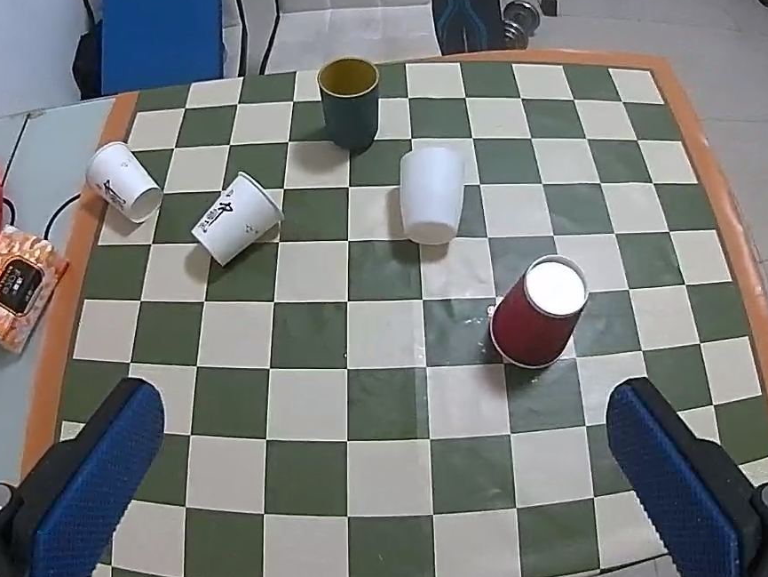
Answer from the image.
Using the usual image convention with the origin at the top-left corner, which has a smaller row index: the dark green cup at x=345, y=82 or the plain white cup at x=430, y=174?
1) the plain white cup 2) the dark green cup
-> 2
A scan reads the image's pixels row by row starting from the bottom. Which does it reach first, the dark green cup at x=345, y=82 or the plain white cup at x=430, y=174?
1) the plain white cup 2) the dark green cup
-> 1
